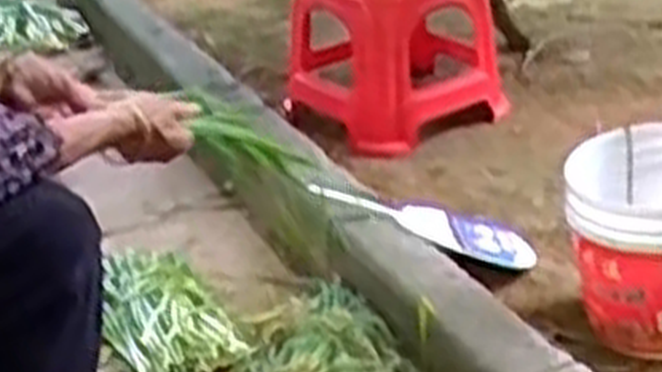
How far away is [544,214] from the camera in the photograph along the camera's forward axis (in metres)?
1.72

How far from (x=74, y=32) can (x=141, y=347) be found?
4.105 feet

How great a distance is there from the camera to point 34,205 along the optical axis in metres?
0.96

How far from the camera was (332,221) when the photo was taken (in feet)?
5.03

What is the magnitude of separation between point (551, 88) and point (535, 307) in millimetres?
757

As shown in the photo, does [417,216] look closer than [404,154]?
Yes

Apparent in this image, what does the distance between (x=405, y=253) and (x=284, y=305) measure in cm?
17.0

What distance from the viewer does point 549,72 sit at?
226.1cm

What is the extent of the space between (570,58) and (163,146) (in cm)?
133.2

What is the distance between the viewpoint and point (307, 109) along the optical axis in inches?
80.17

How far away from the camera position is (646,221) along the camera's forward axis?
1.35 meters

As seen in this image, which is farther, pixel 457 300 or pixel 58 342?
pixel 457 300

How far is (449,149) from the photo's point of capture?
203.6cm

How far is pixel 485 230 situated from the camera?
5.601 ft

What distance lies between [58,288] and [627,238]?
2.089ft

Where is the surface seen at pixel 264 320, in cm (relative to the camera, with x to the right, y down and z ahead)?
(-8.2, 16.4, 154.4)

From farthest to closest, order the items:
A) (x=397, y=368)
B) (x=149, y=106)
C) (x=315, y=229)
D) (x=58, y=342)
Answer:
(x=315, y=229) > (x=397, y=368) > (x=149, y=106) > (x=58, y=342)

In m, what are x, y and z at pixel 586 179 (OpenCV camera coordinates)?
(0.294, -0.008, 1.431)

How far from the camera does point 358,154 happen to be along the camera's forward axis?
2022 mm

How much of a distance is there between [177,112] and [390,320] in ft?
1.69

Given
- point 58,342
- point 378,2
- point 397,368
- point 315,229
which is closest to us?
point 58,342

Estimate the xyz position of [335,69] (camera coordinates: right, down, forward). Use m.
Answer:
(0.008, -0.195, 2.113)

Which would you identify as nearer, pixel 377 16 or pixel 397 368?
pixel 397 368
